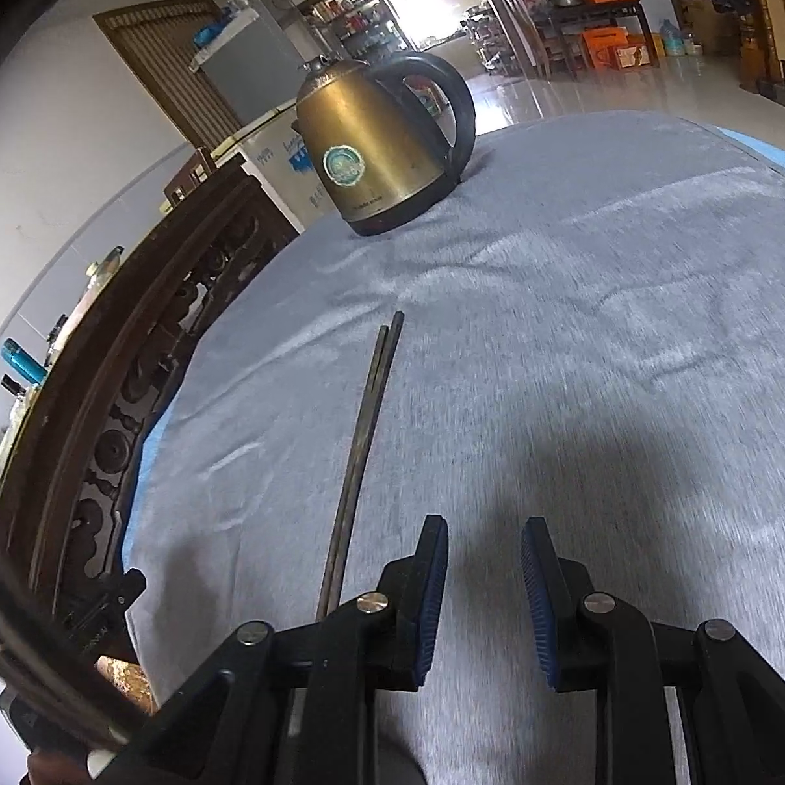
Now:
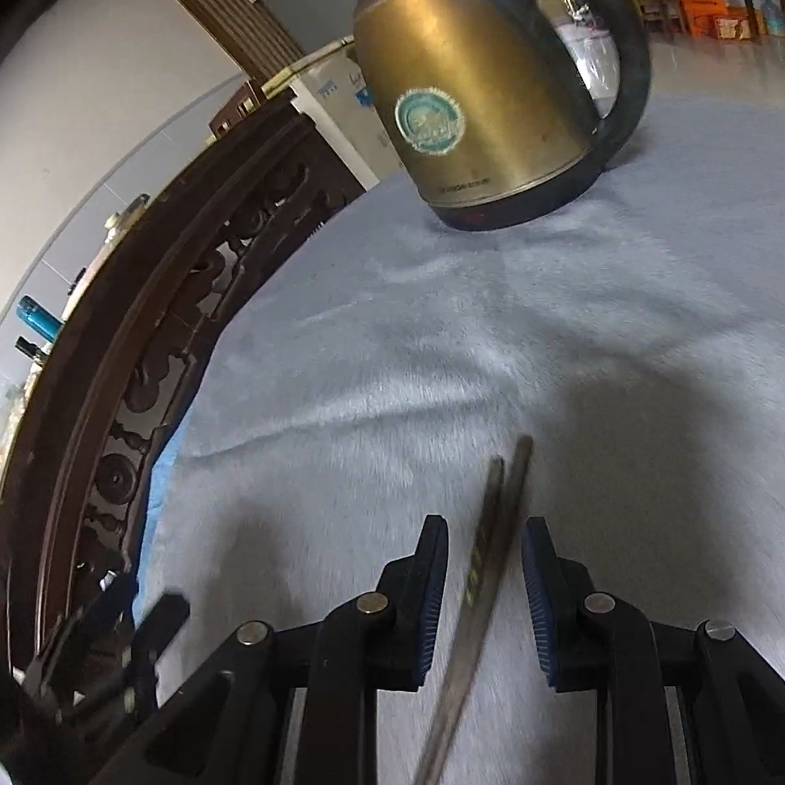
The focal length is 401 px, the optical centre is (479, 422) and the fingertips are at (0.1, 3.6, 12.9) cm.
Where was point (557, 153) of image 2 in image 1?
[423, 174]
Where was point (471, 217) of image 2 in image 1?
[374, 224]
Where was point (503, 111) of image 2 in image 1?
[386, 153]
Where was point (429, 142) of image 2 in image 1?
[344, 178]
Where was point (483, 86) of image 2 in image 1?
[374, 139]
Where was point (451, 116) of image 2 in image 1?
[356, 160]
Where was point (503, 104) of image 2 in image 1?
[386, 148]
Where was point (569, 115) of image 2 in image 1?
[428, 150]
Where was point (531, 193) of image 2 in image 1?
[408, 202]
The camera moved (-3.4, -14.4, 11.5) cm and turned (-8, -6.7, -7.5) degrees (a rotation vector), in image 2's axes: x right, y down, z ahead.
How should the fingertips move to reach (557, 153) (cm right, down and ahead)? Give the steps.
In image 1: (423, 174)
Lens distortion: too large to triangulate
Estimated depth: about 22.1 cm
Right of the camera: about 5.3 cm
Down from the camera: about -18.2 cm
From the fingertips = (right, down, depth) - fingertips = (5.3, -18.2, 22.1) - (0.1, 3.6, 12.9) = (5.2, -21.8, 9.2) cm
Is that point where the fingertips would close? no
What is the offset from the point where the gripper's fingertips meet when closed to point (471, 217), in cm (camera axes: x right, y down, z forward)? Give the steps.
In image 1: (374, 224)
Lens distortion: too large to triangulate
Estimated depth: about 27.0 cm
Right of the camera: about -0.6 cm
Down from the camera: about -15.3 cm
From the fingertips = (right, down, depth) - fingertips = (-0.6, -15.3, 27.0) - (0.1, 3.6, 12.9) = (-0.7, -18.9, 14.1) cm
Is that point where the fingertips would close? no
